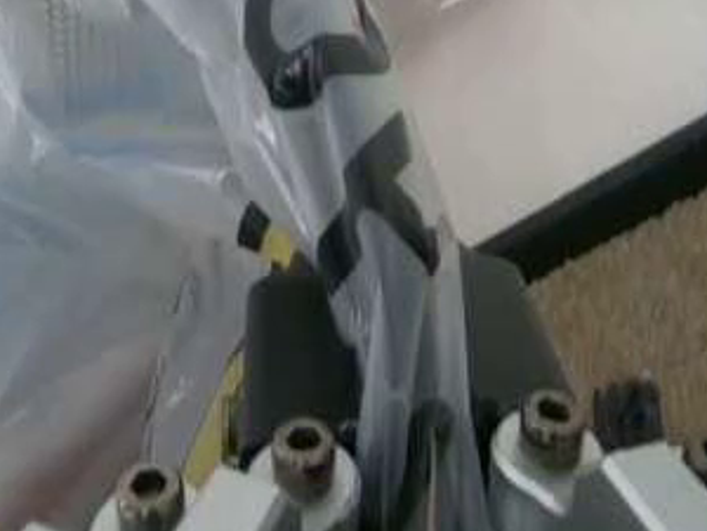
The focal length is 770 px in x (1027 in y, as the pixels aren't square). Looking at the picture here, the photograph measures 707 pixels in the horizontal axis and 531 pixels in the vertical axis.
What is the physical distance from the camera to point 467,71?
18.56 inches

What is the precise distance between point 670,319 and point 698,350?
0.081 ft

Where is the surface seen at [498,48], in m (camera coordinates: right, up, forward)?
(0.084, 0.097, 0.464)

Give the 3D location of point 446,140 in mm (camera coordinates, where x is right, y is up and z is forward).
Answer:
(59, 61, 505)

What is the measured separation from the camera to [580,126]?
1.675 ft

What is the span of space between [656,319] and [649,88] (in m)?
0.120

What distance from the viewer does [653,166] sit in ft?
1.755

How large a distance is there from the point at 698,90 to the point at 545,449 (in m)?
0.459

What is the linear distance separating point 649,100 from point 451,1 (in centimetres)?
16.0

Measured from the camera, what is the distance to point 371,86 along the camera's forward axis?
0.122 metres

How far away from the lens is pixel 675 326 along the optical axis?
0.531m

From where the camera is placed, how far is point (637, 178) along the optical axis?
540 mm

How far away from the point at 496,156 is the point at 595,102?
6.6 centimetres

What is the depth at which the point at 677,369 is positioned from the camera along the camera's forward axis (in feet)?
1.709

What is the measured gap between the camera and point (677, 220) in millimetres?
553

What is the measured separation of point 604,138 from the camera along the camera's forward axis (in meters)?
0.519

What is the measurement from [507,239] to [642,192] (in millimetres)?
93

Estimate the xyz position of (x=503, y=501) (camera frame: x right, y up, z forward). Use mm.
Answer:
(18, -22, 98)
